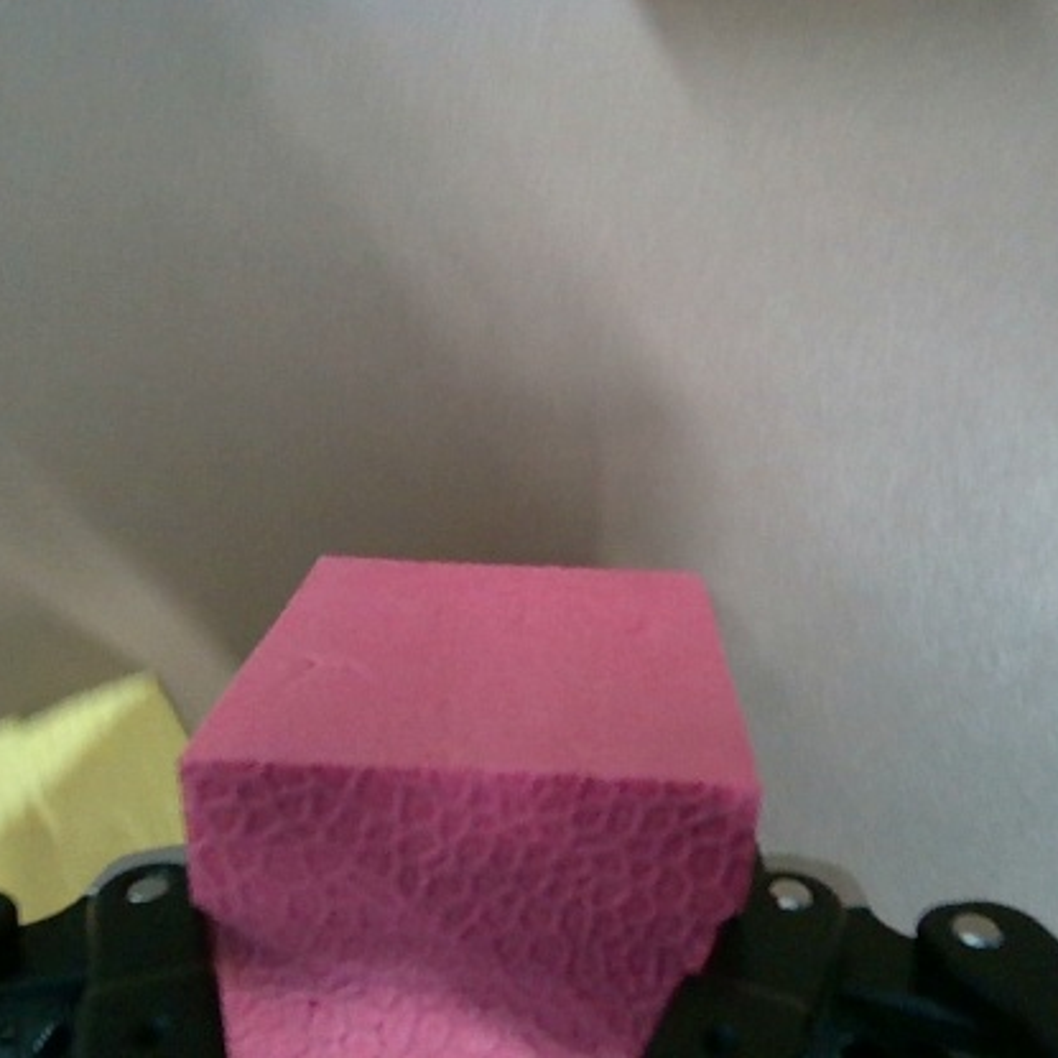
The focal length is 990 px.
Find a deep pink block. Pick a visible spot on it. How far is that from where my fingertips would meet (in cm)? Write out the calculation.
Where the fingertips would meet: at (496, 830), depth ≈ 16.4 cm
Deep pink block: at (475, 791), depth ≈ 10.4 cm
Ahead = object depth - fingertip depth = 10.4 - 16.4 = -6.0 cm
Right of the fingertips ≈ 0.2 cm
Down from the fingertips ≈ -2.7 cm
Distance = √(ahead² + right² + down²) = √((-6.0)² + 0.2² + (-2.7)²) = 6.6 cm
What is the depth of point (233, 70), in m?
0.168
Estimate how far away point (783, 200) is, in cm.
16.7
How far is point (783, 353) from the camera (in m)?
0.173
